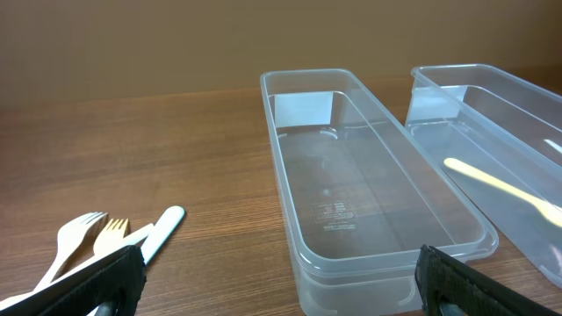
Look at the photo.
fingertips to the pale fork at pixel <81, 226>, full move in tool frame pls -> The TCP reaches the pale fork at pixel <81, 226> after a tool-frame translation of 20.6 cm to the left, 12.0 cm down and 16.0 cm forward.
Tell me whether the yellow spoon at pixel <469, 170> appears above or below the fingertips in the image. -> In the image, the yellow spoon at pixel <469, 170> is above the fingertips.
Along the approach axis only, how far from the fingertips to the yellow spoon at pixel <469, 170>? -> About 22.8 cm along the axis.
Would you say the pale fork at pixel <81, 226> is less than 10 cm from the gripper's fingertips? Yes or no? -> no
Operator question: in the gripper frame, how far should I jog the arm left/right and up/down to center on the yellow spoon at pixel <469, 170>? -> Move the gripper 22.6 cm to the right and 9.0 cm down.
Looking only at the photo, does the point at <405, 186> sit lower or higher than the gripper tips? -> In the photo, the point at <405, 186> appears higher than the gripper tips.
